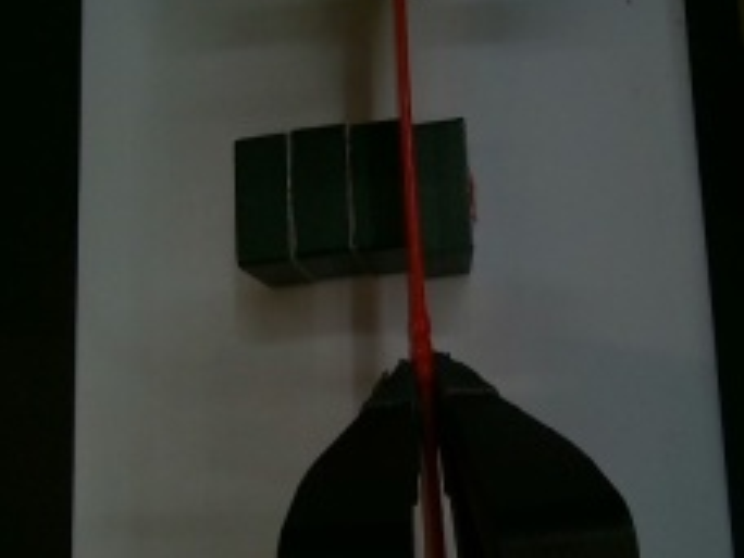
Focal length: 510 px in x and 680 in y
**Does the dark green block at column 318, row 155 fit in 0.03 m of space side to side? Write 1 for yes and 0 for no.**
1

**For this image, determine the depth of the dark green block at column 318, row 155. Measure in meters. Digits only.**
0.158

